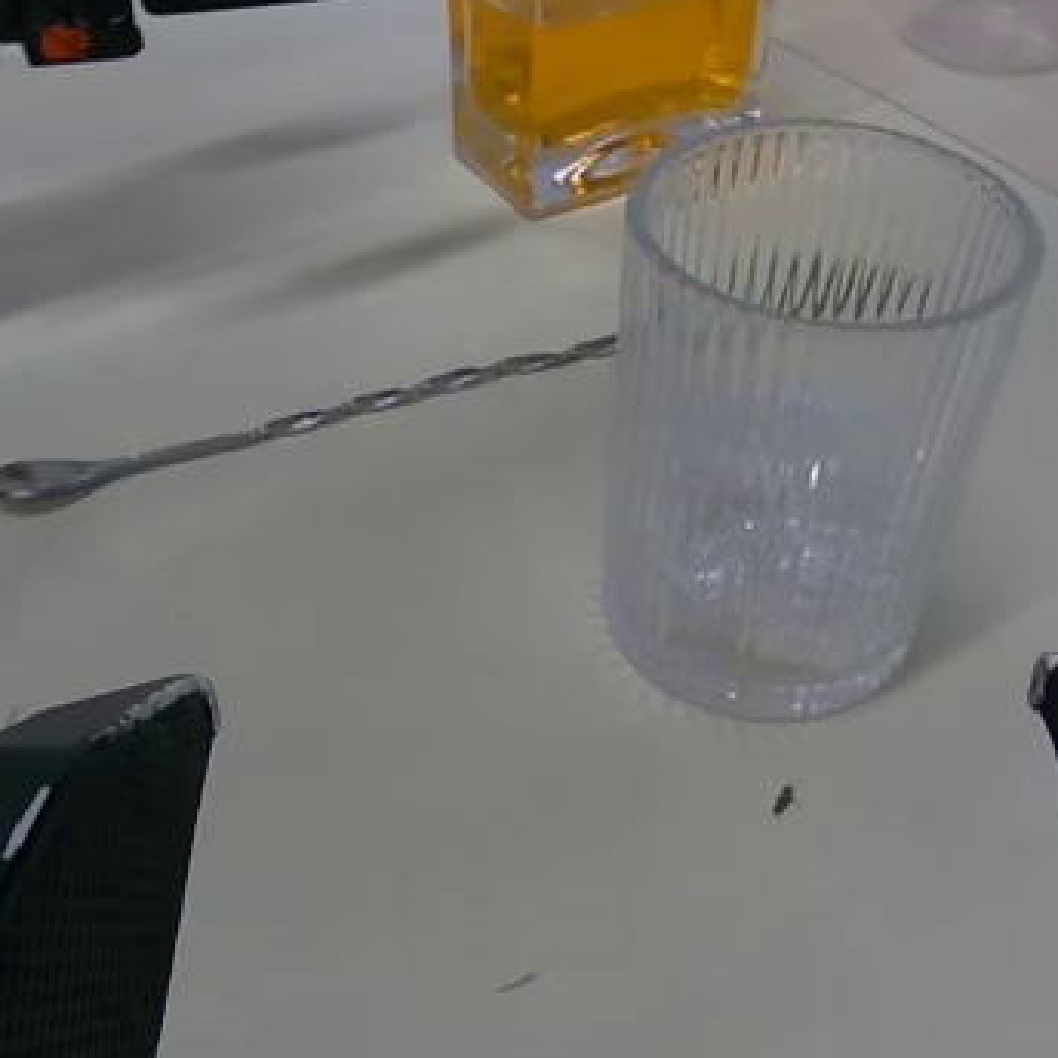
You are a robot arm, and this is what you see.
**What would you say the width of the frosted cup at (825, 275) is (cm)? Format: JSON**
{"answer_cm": 6}

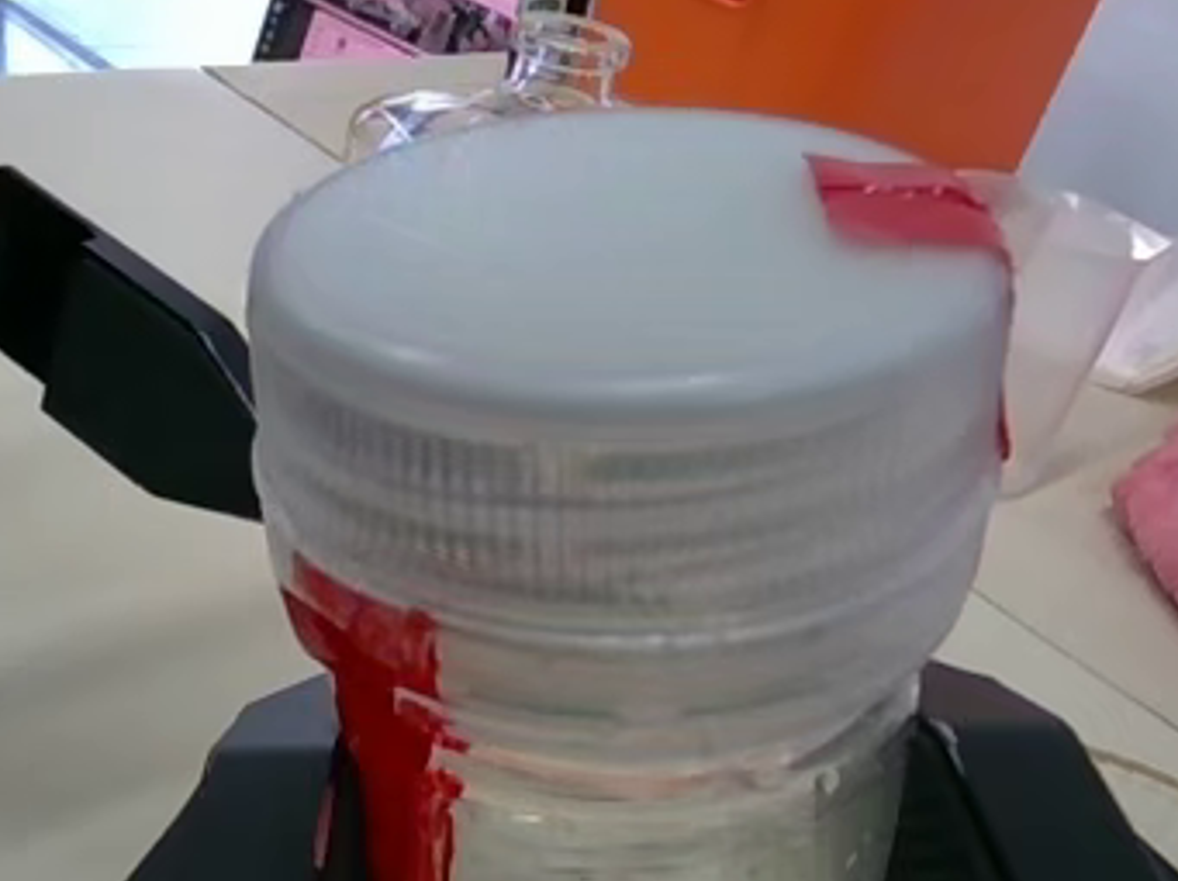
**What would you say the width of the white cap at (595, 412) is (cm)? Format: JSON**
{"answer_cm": 4}

